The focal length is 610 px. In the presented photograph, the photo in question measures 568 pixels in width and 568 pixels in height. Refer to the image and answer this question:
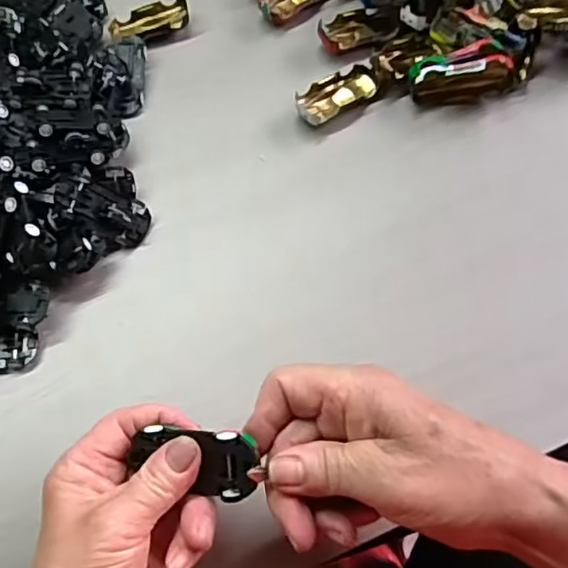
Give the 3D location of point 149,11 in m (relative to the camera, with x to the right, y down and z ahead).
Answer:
(-0.108, -0.217, 0.478)

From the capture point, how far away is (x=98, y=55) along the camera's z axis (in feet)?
1.428

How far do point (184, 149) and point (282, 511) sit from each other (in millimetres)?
268

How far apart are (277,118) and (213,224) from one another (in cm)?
9.8

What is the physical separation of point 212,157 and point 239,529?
249mm

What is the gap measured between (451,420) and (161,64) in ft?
1.137

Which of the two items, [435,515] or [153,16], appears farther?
[153,16]

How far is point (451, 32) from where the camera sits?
0.442 m

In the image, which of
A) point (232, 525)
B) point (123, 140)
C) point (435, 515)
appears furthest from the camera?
point (123, 140)

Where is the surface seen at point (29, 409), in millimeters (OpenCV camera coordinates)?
(-157, 78, 361)

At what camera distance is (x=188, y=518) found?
0.273 m

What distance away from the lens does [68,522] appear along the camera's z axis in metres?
0.263

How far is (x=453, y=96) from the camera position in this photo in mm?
445

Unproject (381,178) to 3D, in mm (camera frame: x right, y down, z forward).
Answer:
(64, -71, 424)

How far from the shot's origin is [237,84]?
18.29 inches

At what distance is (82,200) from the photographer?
38.6 centimetres

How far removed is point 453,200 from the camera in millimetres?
416

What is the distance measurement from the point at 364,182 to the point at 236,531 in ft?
0.777

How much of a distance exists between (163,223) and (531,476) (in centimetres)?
26.4

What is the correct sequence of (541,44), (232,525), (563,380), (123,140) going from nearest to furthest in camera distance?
(232,525) < (563,380) < (123,140) < (541,44)

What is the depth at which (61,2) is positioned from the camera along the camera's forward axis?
18.83 inches

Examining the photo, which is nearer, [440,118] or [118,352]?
[118,352]

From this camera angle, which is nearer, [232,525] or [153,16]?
[232,525]
